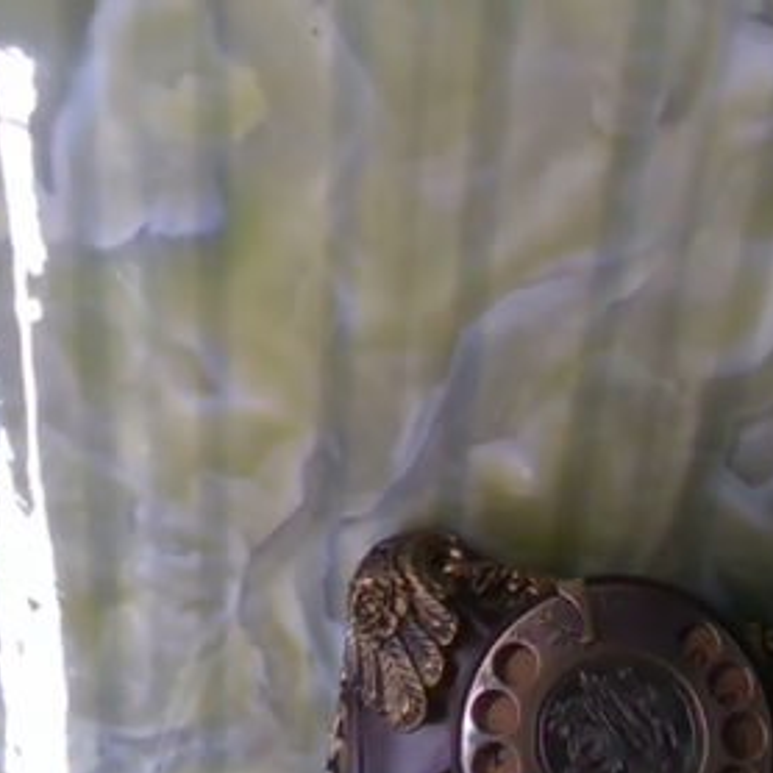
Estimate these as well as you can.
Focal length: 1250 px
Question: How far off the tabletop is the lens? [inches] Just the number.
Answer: 13.6

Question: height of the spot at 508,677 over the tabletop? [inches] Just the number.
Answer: 3.0

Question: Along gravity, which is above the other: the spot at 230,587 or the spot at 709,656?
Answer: spot at 709,656

